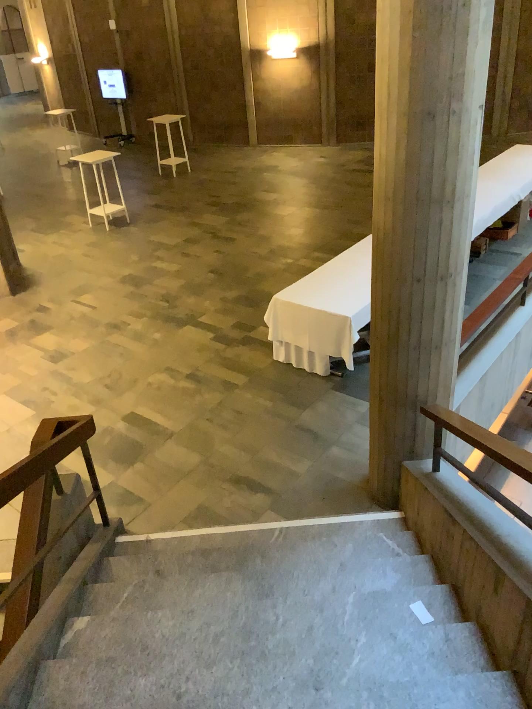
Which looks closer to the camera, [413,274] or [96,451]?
[413,274]

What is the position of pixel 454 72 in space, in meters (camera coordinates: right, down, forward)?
(0.87, -1.26, 2.70)

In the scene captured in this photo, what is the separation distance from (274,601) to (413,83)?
258 centimetres

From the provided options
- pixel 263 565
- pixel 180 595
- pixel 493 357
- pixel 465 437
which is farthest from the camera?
pixel 493 357

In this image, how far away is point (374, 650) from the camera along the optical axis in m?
2.49

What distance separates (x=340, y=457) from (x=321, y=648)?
89.3 inches

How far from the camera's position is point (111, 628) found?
287cm

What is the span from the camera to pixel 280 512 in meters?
4.17

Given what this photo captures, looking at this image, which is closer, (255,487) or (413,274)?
(413,274)

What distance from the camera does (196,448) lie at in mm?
4973

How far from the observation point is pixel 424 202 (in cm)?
302

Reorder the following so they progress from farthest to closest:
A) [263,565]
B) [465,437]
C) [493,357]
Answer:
[493,357], [263,565], [465,437]

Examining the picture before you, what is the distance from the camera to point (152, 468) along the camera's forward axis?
4773 mm

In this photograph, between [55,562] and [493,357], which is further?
[493,357]

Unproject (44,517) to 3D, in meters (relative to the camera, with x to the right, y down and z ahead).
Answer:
(-1.16, 0.90, 3.11)

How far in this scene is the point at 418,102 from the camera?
2781mm

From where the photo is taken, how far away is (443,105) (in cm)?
277

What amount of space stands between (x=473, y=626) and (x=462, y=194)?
6.73 ft

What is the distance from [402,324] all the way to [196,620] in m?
1.91

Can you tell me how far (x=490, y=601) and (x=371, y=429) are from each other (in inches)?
65.5

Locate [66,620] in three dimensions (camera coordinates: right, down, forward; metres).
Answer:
(-1.00, 1.38, 2.97)

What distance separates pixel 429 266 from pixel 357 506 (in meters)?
1.84

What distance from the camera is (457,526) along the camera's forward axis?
2807mm
